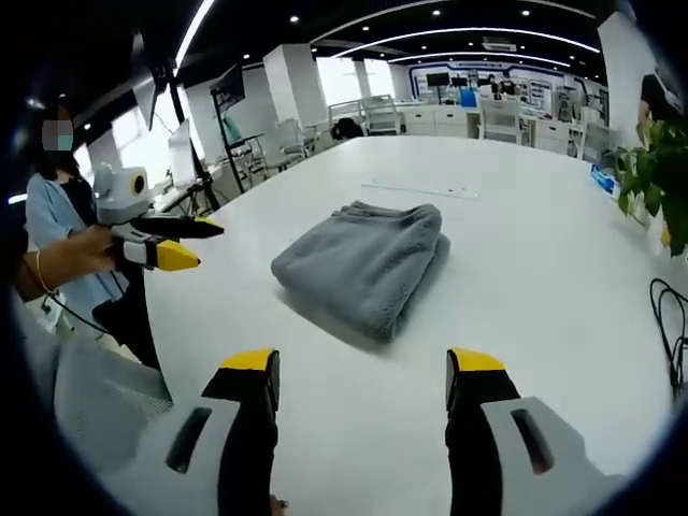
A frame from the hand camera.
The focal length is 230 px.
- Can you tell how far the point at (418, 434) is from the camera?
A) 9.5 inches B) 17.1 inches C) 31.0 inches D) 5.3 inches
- D
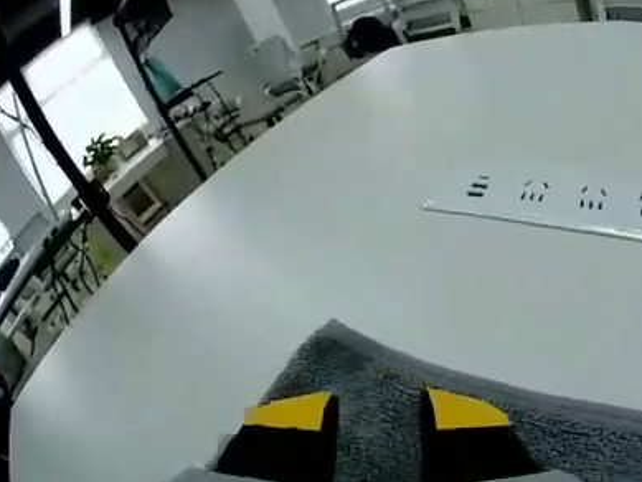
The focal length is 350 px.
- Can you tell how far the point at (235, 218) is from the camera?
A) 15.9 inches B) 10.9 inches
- A
